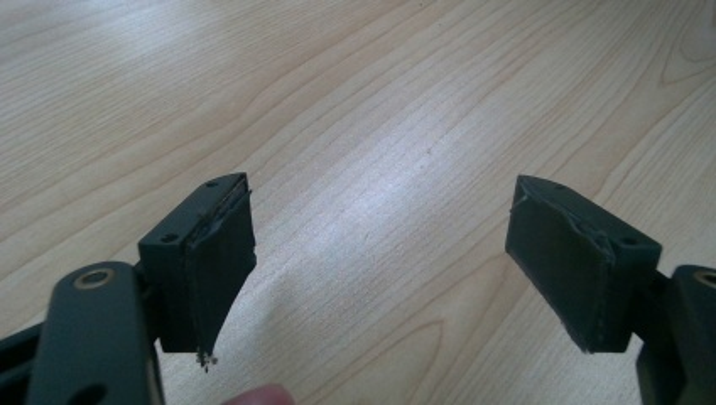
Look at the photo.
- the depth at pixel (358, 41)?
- 19.1 centimetres
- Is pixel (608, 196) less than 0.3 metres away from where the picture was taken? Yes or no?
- Yes
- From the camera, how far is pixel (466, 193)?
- 15.8 centimetres
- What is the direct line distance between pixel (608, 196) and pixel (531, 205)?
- 9.8 centimetres
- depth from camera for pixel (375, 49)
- 18.9 centimetres
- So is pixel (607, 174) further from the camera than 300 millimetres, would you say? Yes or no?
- No
